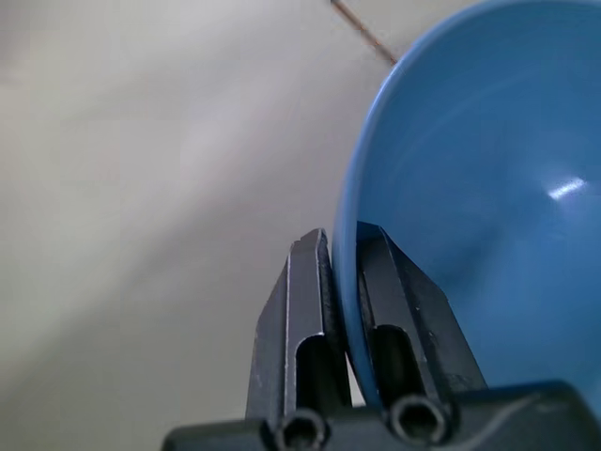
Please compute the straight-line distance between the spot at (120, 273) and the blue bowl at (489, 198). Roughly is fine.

136 millimeters

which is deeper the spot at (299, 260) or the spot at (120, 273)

The spot at (120, 273)

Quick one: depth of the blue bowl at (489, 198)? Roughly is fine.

127 millimeters

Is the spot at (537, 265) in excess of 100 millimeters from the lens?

Yes

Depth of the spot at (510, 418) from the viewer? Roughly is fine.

47 millimeters

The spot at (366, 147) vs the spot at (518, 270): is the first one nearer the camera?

Yes

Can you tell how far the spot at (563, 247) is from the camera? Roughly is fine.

132 millimeters

